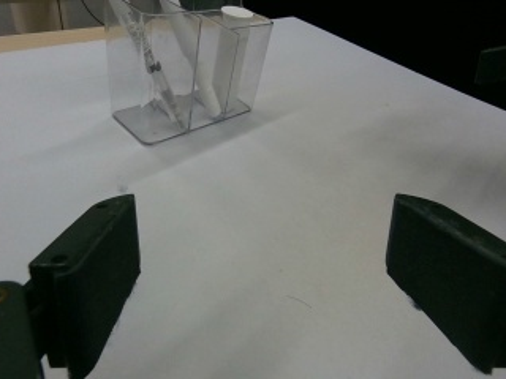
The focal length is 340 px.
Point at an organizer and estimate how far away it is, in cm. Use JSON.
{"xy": [187, 46], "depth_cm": 24.2}
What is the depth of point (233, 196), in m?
0.251
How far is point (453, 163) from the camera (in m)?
0.341
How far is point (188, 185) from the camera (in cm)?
25.2
